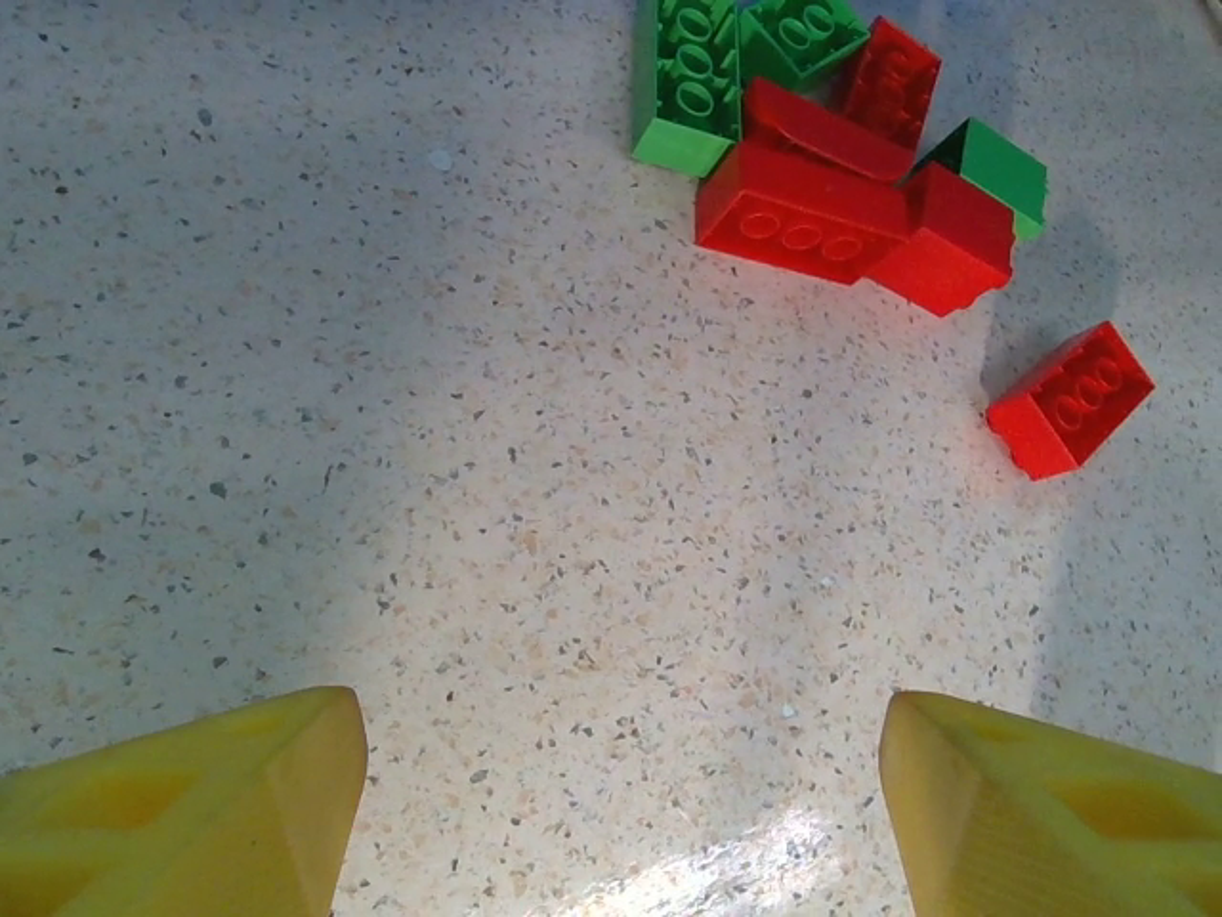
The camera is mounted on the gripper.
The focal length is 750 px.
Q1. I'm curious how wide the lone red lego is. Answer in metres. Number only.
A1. 0.035

